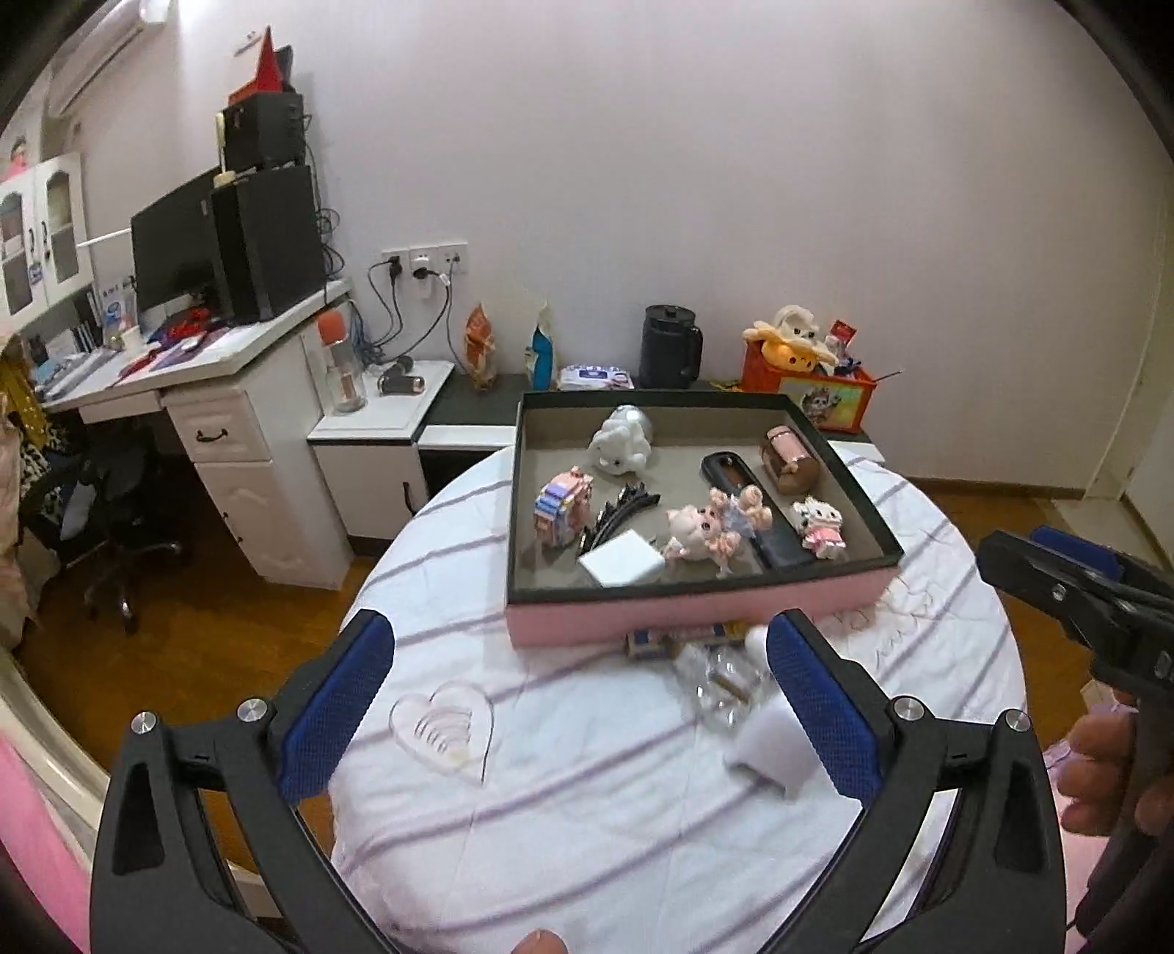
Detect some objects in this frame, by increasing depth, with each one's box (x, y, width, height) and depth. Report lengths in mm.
1. clear plastic packaging: [673, 644, 90, 87]; 245 mm
2. pink and black box: [506, 390, 397, 257]; 253 mm
3. pink toy figurine: [662, 486, 110, 92]; 314 mm
4. pink toy figurine: [534, 467, 59, 80]; 318 mm
5. pink toy figurine: [784, 496, 62, 63]; 331 mm
6. black hair clip: [578, 482, 82, 74]; 373 mm
7. brown barrel toy: [761, 426, 60, 69]; 377 mm
8. white elephant figurine: [588, 405, 64, 71]; 390 mm
9. black computer tower: [203, 165, 123, 159]; 771 mm
10. red toy box: [740, 342, 136, 92]; 1028 mm
11. black pitcher: [638, 305, 65, 84]; 1058 mm

